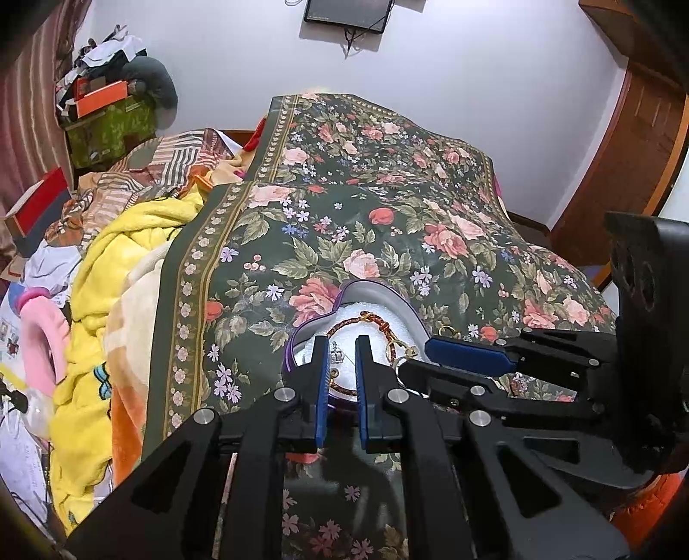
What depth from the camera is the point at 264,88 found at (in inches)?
44.19

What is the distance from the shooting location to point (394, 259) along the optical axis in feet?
0.84

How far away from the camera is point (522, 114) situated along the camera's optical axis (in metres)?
1.21

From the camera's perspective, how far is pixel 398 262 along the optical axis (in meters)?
0.26

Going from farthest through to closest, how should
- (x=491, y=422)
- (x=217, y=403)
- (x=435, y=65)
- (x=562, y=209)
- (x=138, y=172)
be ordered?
(x=562, y=209), (x=435, y=65), (x=138, y=172), (x=217, y=403), (x=491, y=422)

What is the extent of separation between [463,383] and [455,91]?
64.91 inches

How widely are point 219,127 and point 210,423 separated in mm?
1662

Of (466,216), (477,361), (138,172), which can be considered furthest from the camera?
(138,172)

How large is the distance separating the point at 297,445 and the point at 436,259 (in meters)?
0.23

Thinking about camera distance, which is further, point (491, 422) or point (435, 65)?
point (435, 65)

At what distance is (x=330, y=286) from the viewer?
221 millimetres

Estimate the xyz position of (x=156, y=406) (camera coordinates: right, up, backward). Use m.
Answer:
(-0.154, -0.105, -0.155)

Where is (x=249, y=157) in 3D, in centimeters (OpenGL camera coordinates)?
(-22.8, 28.5, -55.3)

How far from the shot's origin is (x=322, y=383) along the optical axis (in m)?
0.09

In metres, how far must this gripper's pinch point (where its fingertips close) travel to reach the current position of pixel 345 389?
0.03

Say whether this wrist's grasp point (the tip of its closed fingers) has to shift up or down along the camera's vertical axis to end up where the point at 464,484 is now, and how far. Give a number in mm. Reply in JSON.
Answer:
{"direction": "down", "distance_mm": 24}

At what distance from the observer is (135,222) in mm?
273

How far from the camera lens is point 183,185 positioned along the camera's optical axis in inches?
25.80

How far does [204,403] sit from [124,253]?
0.23 metres

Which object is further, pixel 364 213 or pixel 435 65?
pixel 435 65

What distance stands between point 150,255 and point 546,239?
2.62m

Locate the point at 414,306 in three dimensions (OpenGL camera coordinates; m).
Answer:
(0.062, -0.026, -0.235)

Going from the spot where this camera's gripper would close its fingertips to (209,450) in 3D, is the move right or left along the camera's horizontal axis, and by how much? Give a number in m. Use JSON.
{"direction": "left", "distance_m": 0.036}

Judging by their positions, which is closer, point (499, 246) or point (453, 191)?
point (499, 246)

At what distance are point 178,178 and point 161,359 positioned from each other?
0.71 meters

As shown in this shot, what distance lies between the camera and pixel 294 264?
0.23 metres

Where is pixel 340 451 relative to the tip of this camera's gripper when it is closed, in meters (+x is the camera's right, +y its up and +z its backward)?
(-0.003, -0.070, -0.004)
